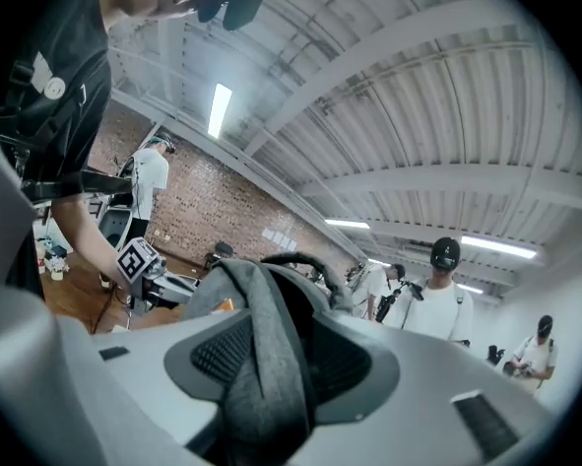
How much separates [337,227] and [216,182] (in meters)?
3.485

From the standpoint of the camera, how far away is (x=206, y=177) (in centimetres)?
287.9

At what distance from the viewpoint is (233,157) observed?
302.6cm

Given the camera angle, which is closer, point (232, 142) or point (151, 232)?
point (151, 232)

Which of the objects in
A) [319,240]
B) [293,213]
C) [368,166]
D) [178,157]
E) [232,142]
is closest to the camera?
[368,166]

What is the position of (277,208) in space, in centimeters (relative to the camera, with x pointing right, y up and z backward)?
(-36.6, 65.9, -393.0)

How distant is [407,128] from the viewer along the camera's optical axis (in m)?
1.245

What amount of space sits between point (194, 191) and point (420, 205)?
4.460 meters

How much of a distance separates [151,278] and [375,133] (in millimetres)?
2318

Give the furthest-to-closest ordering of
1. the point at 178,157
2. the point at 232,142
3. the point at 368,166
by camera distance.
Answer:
the point at 232,142 > the point at 178,157 > the point at 368,166

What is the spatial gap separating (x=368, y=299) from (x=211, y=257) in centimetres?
302.6

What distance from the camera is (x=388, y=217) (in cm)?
314.6

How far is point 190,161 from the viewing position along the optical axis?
262.7 cm

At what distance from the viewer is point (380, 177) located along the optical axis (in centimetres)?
202.5

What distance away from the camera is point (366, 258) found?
4994mm

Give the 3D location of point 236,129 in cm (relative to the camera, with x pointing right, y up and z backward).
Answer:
(-106.0, 207.7, -253.1)

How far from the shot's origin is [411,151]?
1.474 metres

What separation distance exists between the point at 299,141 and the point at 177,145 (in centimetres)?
255.2

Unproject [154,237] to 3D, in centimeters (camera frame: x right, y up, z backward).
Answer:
(-288.3, -9.0, -244.9)

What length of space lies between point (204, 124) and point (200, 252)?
2.783 m

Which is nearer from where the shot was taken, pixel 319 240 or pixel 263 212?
pixel 263 212

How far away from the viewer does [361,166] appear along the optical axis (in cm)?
223.5

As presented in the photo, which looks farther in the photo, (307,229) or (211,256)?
(307,229)
